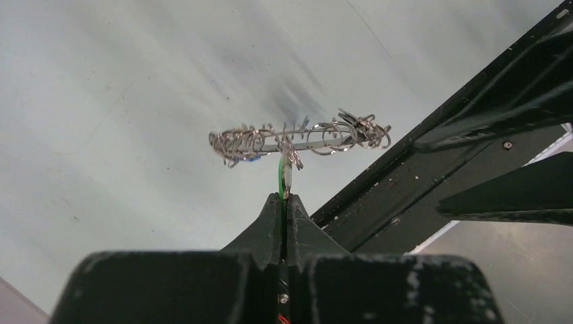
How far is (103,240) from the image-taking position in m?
0.455

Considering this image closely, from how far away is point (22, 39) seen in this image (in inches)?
15.34

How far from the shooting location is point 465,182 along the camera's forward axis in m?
0.414

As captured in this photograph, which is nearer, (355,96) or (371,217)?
(355,96)

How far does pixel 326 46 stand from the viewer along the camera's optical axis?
0.384m

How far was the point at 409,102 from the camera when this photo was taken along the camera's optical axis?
1.312 feet

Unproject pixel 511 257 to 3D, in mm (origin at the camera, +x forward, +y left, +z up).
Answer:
(444, -345, -147)

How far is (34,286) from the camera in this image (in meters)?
0.477

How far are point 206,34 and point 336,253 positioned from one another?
0.384 meters

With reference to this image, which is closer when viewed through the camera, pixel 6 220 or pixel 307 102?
pixel 307 102

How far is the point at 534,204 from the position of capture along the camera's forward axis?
120 millimetres

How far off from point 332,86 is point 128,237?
385 mm

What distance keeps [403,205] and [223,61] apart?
0.328 m

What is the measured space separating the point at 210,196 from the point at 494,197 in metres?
0.370

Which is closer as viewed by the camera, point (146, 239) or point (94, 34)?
point (94, 34)

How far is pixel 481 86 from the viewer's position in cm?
39.6

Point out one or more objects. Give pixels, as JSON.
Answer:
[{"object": "keyring", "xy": [297, 138]}]

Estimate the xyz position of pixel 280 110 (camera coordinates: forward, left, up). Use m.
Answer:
(0.404, 0.011, 0.072)
